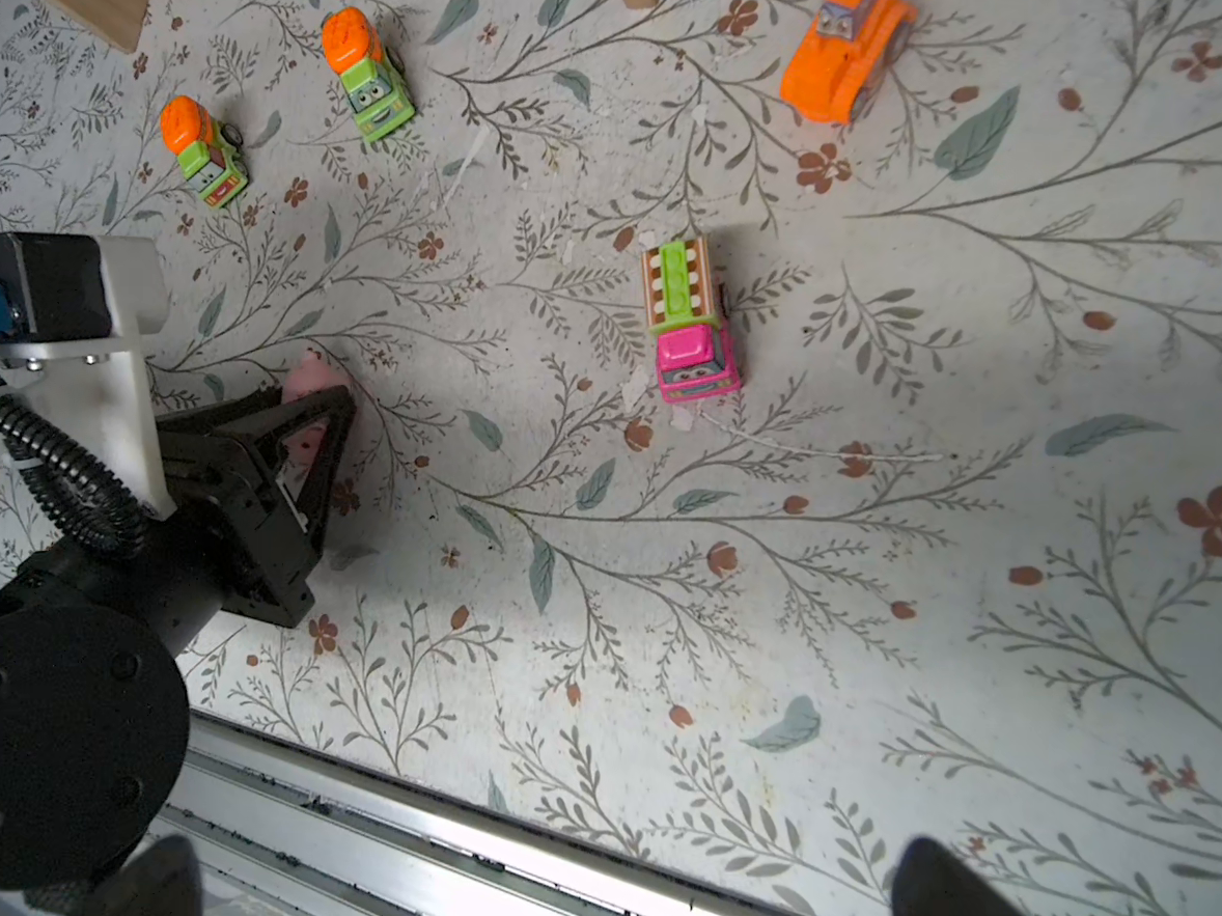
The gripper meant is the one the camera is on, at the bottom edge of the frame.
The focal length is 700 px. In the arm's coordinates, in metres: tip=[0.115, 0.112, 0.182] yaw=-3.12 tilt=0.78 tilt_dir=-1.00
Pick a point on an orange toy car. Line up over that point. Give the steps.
Orange toy car: at (857, 40)
Where the gripper would land: (765, 710)
Offset right in the image ~ 0.048 m
Offset up in the image ~ 0.213 m
Image right, in the arm's axes = (cos(yaw), sin(yaw)) = (cos(-3.12), sin(-3.12)) = (-1.000, -0.022)
Image up, in the arm's axes = (-sin(yaw), cos(yaw)) = (0.022, -1.000)
Move = offset right * image right + offset up * image up = 0.048 * (-1.000, -0.022) + 0.213 * (0.022, -1.000) = (-0.043, -0.214) m
Goal = tip + move = (0.115, 0.112) + (-0.043, -0.214) = (0.072, -0.102) m
Distance to move = sqrt((-0.043)**2 + (-0.214)**2) = 0.218 m
Lined up already (within 0.02 m)? 0.218 >= 0.02, so no
